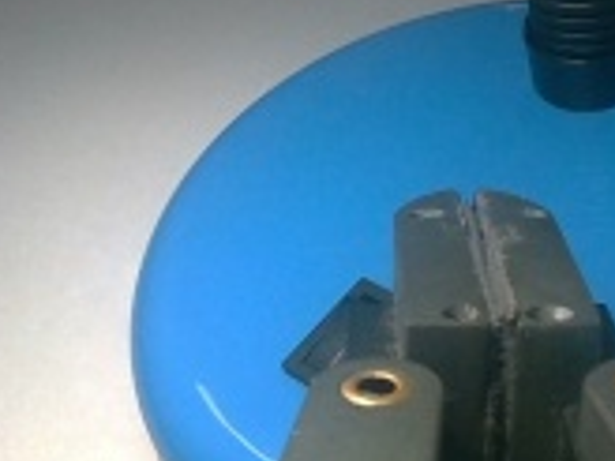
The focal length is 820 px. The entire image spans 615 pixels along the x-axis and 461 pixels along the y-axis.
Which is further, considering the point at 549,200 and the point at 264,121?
the point at 264,121

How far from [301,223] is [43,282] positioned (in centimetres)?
8.2

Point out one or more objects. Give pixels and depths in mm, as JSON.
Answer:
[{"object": "switch", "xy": [343, 331], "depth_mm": 132}]

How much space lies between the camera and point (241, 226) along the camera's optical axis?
157 millimetres

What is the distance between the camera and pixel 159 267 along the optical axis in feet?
0.520

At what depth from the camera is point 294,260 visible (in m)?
0.147

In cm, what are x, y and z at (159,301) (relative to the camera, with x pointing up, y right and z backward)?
(-1.3, -2.6, -15.3)

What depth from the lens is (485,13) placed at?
0.178m

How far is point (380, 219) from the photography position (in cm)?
14.8

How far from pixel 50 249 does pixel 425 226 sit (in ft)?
0.443

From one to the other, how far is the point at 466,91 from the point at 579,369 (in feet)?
0.315

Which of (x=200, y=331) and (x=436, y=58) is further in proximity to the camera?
(x=436, y=58)

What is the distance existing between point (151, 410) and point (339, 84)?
0.258ft

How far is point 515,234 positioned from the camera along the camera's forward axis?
0.097 metres

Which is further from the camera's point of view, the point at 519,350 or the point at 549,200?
the point at 549,200

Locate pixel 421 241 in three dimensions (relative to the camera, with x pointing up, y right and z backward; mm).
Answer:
(-1, 14, -98)

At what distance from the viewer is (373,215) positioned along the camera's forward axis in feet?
0.487

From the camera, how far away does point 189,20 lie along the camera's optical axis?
266 millimetres
